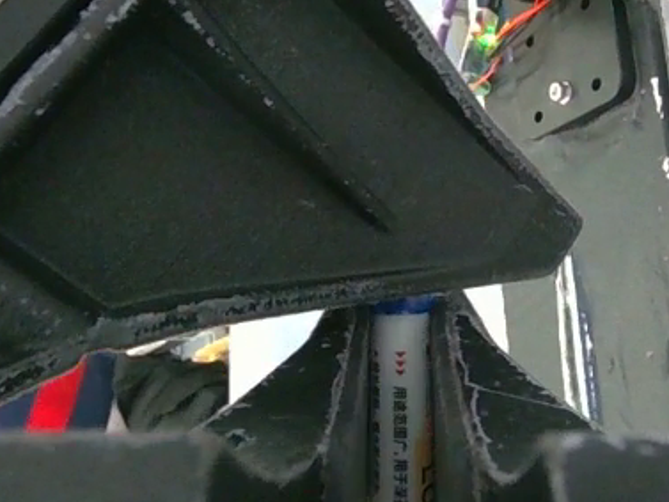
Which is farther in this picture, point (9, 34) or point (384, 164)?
point (384, 164)

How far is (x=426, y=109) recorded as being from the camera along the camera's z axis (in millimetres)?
114

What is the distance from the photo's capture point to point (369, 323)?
0.121 meters

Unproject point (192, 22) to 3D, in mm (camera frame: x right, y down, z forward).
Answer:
(-16, -27, 90)

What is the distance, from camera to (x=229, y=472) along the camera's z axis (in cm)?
4.2

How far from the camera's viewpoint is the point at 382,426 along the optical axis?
12.0cm

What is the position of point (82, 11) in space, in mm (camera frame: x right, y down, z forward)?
(-27, -26, 85)

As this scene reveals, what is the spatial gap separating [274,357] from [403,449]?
568 mm

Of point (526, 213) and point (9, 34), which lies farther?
point (526, 213)

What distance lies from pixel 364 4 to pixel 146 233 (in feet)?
0.139

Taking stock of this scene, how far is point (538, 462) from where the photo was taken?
1.58 inches

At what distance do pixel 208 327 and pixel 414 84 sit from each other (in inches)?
1.81

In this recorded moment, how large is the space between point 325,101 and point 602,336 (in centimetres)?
25.5

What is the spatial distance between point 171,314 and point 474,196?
0.163 ft

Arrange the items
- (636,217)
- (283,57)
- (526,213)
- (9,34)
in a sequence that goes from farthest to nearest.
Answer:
(636,217), (526,213), (283,57), (9,34)

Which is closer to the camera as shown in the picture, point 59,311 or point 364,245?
point 59,311

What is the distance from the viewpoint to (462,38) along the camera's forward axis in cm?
43.2

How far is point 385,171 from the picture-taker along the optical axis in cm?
11.2

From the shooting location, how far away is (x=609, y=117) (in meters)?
0.324

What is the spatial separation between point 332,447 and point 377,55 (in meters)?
0.059

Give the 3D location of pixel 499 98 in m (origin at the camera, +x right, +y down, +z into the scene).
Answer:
(0.087, -0.080, 0.394)

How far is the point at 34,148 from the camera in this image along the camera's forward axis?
90mm

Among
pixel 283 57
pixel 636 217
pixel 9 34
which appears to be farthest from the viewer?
pixel 636 217
